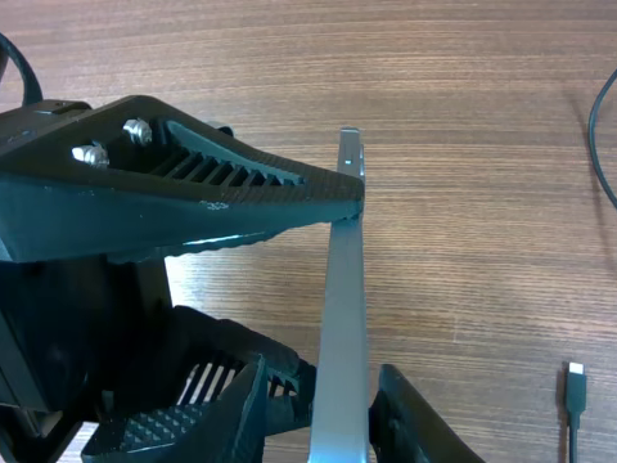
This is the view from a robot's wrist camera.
- distance camera to the point at (199, 44) (cm): 42
- distance from camera to the point at (422, 300) (cm): 30
- camera depth of the point at (277, 81) (cm): 39
